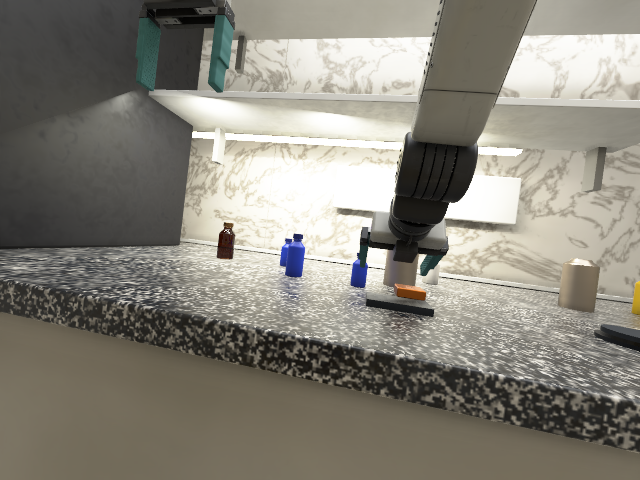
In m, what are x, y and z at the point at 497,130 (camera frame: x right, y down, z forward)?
(0.603, -0.372, 0.859)

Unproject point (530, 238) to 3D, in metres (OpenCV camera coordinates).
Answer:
(1.003, -0.007, 1.205)

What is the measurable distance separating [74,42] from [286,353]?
38.66 inches

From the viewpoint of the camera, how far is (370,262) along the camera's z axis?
1331 millimetres

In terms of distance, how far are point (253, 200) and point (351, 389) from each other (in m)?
1.29

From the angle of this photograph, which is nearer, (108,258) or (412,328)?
(412,328)

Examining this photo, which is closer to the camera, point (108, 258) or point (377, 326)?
point (377, 326)

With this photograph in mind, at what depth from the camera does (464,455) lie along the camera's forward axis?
0.957ft

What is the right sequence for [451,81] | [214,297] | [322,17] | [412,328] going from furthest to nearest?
[322,17], [214,297], [412,328], [451,81]

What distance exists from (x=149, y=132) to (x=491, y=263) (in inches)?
62.21

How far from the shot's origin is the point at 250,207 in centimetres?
144.8

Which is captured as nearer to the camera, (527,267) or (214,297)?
(214,297)

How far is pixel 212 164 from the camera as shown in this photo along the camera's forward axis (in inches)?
58.72

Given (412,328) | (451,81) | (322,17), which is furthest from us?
(322,17)

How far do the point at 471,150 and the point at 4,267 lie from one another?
0.74 metres

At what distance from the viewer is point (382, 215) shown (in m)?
0.41

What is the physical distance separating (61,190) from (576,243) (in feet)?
6.43

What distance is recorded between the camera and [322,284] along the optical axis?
25.17 inches

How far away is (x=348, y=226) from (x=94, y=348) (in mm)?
1115

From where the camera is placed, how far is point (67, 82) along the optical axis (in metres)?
0.67

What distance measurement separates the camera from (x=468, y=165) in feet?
0.83

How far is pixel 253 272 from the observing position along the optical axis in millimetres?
693

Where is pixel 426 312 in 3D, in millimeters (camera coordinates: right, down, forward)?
(192, 131, 456)
